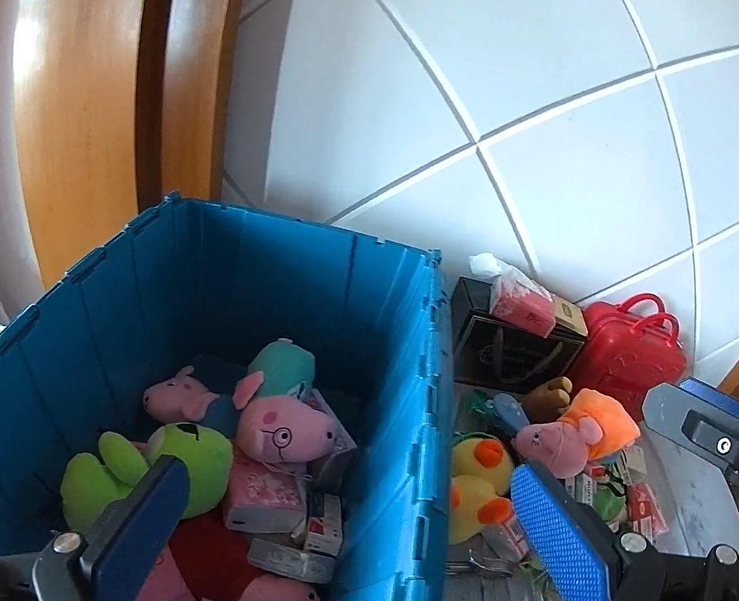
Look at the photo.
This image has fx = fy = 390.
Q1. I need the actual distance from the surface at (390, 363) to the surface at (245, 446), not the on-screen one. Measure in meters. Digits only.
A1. 0.216

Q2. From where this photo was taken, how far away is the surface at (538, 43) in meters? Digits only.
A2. 0.522

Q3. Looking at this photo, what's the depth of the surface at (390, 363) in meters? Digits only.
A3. 0.515

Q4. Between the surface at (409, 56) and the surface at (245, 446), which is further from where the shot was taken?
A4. surface at (409, 56)

